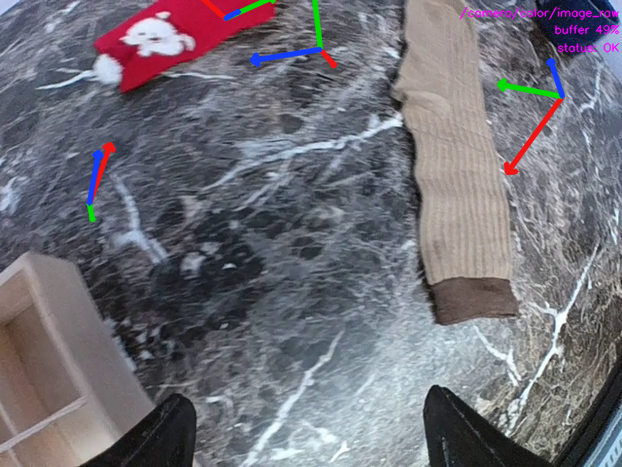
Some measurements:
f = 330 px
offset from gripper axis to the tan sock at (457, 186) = 110 millimeters right, 26 millimeters up
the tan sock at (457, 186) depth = 224 millimeters
